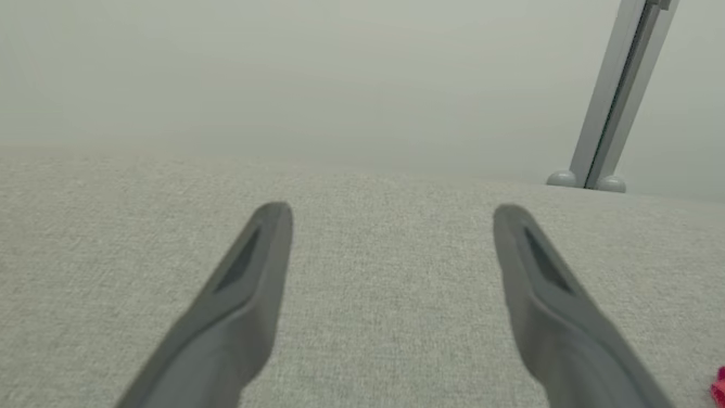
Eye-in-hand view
- the point at (21, 356) z-depth: 24.2 cm
- Euclidean distance the point at (625, 39) to the point at (410, 333): 53.4 cm
- depth to the point at (605, 264): 31.7 cm
- camera range to the point at (221, 191): 37.7 cm
- the point at (410, 333) depth estimate: 25.9 cm
- the point at (625, 39) depth (from camera): 61.4 cm
